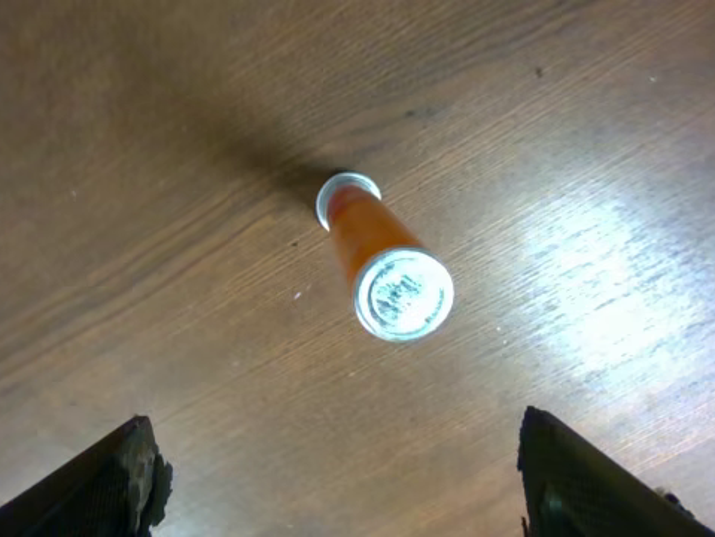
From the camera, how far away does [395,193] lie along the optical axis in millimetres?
262

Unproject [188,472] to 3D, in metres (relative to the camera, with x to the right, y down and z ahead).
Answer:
(-0.110, 0.132, 0.306)

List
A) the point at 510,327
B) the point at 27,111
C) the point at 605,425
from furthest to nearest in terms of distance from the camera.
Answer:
1. the point at 605,425
2. the point at 510,327
3. the point at 27,111

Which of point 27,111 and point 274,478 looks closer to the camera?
point 27,111

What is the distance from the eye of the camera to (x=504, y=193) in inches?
10.63

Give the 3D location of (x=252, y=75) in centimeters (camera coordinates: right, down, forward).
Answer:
(-5.2, -9.5, 23.4)

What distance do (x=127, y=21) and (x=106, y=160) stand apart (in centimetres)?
6.7

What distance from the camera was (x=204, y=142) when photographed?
0.241 m

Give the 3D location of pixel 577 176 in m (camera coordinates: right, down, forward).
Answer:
(0.119, -0.050, 0.272)

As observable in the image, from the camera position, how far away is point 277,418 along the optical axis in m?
0.300

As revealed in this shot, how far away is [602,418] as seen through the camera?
0.329 meters

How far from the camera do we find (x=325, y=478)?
319mm

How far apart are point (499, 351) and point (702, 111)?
0.551ft

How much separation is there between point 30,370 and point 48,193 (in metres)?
0.109

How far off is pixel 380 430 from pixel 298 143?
0.185 metres

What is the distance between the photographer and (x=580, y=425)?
32.9 centimetres

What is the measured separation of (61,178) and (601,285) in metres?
0.307

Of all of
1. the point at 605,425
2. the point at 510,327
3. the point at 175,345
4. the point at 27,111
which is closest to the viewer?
the point at 27,111

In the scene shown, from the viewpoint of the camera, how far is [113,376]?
0.278m

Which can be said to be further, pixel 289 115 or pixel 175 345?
pixel 175 345

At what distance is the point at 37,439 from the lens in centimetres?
28.6

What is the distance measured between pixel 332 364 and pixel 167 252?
116mm
